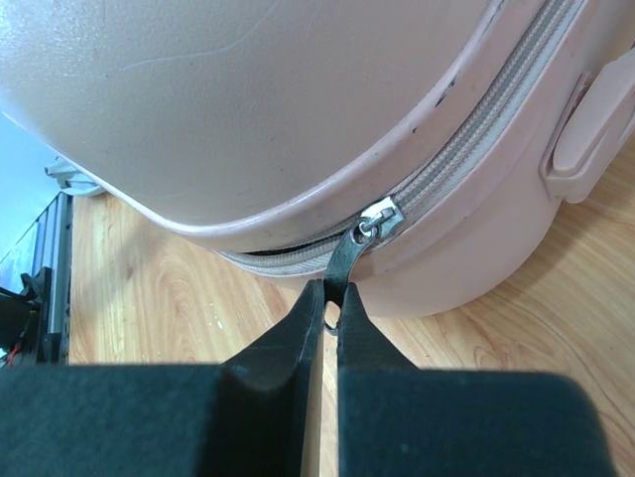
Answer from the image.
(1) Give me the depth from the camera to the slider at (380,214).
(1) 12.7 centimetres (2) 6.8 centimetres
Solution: (1)
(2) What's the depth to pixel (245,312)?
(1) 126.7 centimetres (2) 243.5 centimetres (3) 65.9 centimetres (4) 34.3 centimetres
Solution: (4)
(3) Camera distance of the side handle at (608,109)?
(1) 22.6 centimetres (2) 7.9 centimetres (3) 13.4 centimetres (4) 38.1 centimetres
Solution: (3)
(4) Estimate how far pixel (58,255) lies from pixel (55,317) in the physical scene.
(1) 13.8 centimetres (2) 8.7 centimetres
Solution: (1)
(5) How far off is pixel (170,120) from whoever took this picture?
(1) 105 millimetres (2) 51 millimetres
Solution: (1)
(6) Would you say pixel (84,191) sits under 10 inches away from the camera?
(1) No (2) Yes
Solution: (1)
